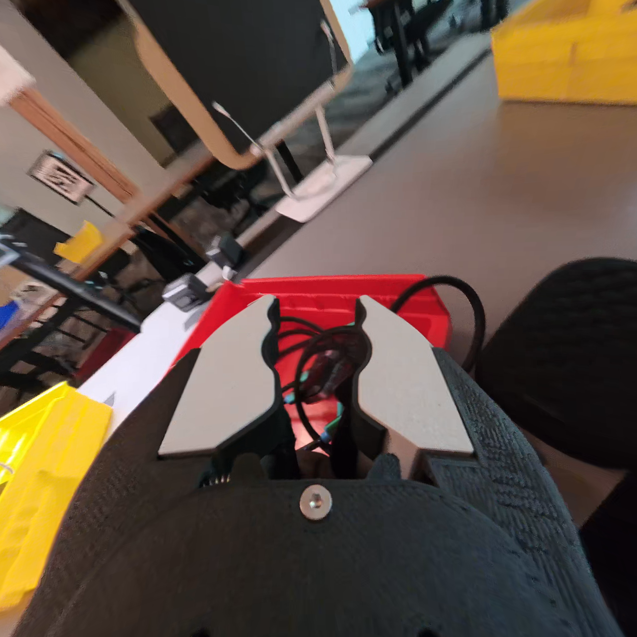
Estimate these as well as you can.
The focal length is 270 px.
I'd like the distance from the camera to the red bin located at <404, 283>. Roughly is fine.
244 mm.
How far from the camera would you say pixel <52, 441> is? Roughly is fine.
436 mm or so.
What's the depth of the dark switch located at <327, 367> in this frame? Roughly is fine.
Roughly 251 mm from the viewpoint.
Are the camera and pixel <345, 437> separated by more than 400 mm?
No
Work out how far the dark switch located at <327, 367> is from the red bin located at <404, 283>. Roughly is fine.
About 105 mm.
